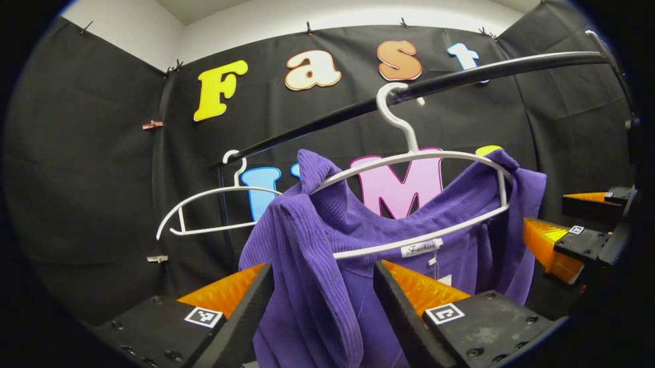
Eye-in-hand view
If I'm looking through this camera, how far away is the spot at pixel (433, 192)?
About 0.700 m from the camera.

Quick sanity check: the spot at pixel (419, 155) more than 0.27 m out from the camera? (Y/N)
N

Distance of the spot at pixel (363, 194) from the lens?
The camera is 0.719 m from the spot at pixel (363, 194).

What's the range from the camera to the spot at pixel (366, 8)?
Its depth is about 0.950 m.

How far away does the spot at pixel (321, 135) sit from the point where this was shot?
That's 0.755 m.

